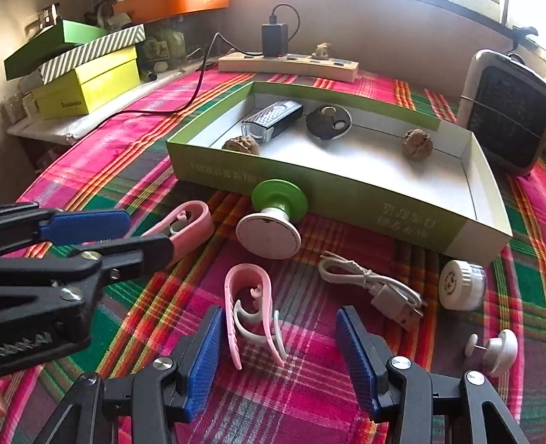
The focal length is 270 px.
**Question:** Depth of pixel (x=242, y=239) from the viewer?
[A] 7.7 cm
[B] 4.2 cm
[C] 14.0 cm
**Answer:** C

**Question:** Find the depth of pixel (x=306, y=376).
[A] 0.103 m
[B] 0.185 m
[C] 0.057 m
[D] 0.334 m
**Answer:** A

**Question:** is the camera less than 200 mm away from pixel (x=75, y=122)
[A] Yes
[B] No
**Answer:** B

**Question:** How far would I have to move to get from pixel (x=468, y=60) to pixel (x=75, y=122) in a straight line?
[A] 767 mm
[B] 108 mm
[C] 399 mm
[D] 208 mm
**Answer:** A

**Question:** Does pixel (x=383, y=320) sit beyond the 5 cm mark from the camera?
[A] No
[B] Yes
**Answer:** B

